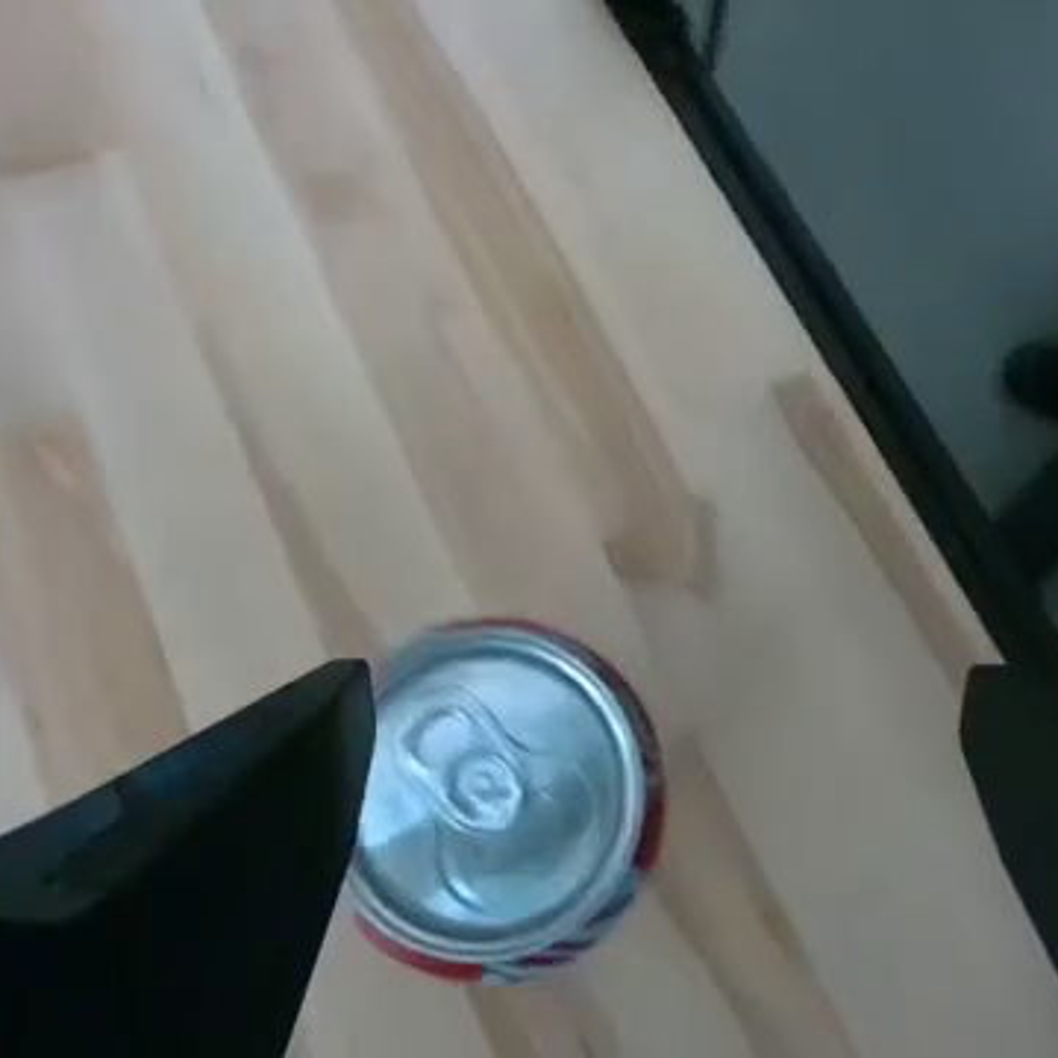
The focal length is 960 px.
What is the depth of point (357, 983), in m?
0.26
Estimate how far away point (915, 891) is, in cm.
27.3
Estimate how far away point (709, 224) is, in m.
0.34
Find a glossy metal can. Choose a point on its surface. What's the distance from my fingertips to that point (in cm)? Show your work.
Where the fingertips would meet: at (672, 704), depth ≈ 11.0 cm
Glossy metal can: at (506, 850), depth ≈ 15.7 cm
Ahead = object depth - fingertip depth = 15.7 - 11.0 = 4.7 cm
Right of the fingertips ≈ -2.3 cm
Down from the fingertips ≈ 3.2 cm
Total distance = √(ahead² + right² + down²) = √(4.7² + (-2.3)² + 3.2²) = 6.1 cm
